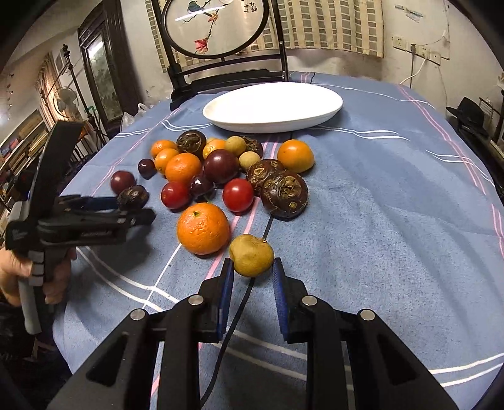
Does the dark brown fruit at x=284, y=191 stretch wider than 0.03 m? yep
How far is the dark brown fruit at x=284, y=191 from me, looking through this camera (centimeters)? 16.2
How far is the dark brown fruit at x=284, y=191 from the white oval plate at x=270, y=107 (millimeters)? 264
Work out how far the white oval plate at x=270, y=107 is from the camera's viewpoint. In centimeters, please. 34.2
